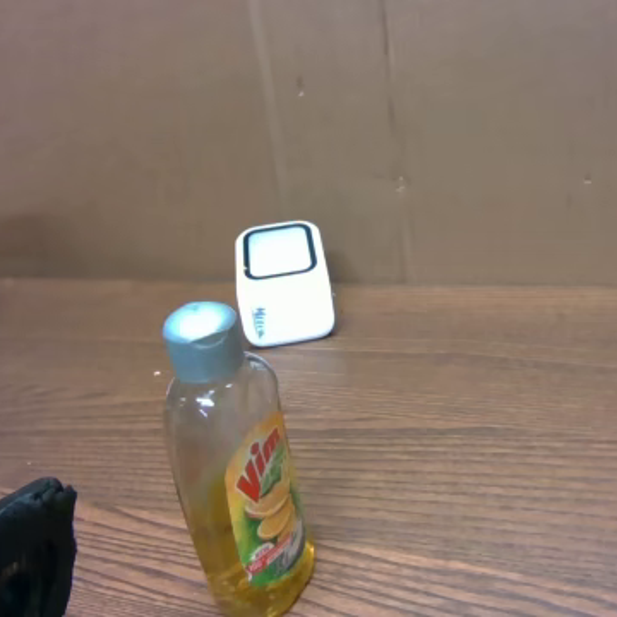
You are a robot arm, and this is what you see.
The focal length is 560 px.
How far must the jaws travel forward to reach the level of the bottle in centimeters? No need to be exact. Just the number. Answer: 12
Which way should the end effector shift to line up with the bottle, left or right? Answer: left
